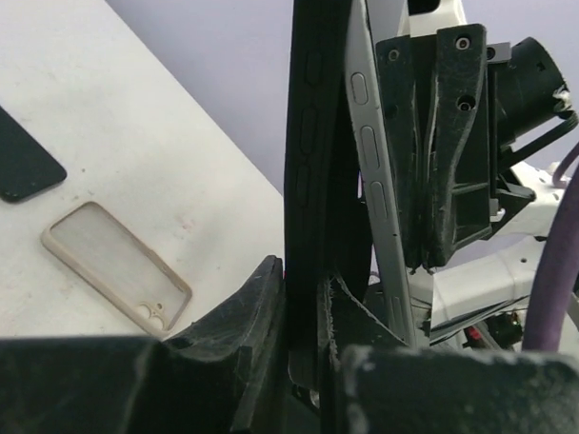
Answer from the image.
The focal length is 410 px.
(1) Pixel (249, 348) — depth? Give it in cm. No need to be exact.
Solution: roughly 7 cm
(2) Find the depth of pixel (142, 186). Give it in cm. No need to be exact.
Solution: roughly 51 cm
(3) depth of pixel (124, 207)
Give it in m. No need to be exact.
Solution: roughly 0.47 m
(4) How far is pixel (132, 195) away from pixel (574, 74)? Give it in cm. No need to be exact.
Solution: roughly 72 cm
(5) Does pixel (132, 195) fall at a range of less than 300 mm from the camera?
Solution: no
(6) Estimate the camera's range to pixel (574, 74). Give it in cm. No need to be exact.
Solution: roughly 66 cm
